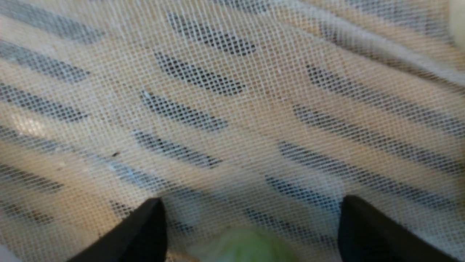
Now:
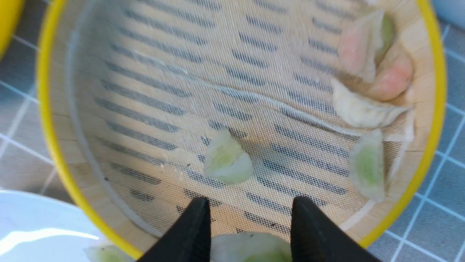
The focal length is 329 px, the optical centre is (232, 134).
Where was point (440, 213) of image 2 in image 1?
out of view
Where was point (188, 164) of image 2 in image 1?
[115, 153]
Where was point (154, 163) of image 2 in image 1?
[42, 150]
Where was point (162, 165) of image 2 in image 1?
[58, 154]
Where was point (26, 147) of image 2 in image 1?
out of view
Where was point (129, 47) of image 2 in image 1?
out of view
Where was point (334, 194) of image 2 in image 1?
[422, 212]
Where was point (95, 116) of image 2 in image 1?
out of view
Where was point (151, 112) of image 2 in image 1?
[17, 35]
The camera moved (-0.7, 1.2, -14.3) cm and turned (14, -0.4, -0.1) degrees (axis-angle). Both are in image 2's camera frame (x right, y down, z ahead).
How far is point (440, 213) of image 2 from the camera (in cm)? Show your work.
Same point in image 1: out of view, so can't triangulate
Depth by eye ~ 26.4 cm
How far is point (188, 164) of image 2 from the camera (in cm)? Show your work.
Same point in image 1: (115, 153)
Lens distortion: small
Corrected for the turn = (115, 153) rotated by (-14, 0.4, 0.1) degrees = (112, 236)
Parallax in x = 112 - 188 = -76 px
Pixels from centre = 112 - 232 = -120 px
Depth = (focal length * move right - pixels from centre * move ahead) / parallax = (329 * (-0.7) - (-120) * (-14.3)) / (-76) = (-230.3 - 1716) / (-76) = -1946.3 / (-76) = 25.6 cm
